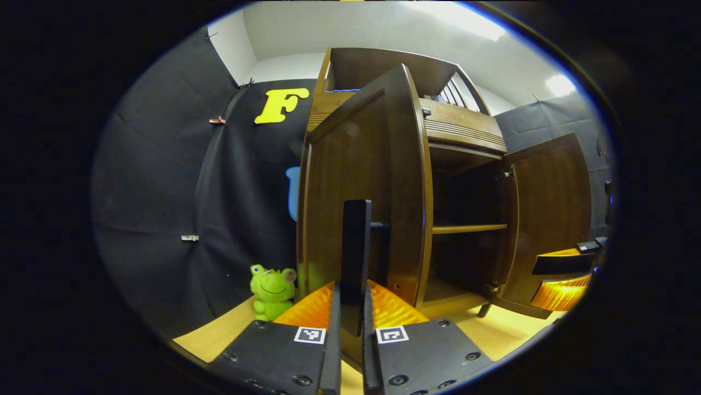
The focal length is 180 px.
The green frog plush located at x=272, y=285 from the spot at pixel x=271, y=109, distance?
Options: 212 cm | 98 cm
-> 98 cm
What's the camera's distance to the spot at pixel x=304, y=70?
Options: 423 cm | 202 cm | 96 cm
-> 96 cm
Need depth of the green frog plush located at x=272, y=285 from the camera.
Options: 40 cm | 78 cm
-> 40 cm
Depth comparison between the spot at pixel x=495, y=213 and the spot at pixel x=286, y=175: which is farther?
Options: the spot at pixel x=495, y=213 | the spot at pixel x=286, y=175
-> the spot at pixel x=286, y=175
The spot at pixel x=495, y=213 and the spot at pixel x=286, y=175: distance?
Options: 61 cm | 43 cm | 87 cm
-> 87 cm
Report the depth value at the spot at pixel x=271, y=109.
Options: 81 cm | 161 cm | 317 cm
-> 81 cm
